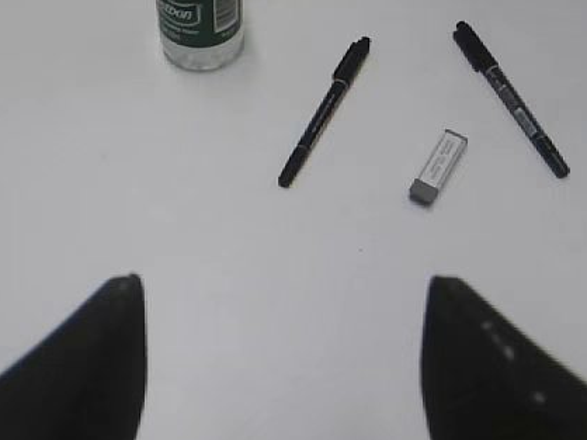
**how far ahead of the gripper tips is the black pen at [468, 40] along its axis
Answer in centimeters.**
39.1

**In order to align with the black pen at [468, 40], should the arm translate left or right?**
right

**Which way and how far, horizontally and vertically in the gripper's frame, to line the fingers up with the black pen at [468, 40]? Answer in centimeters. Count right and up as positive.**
(14.0, -3.9)

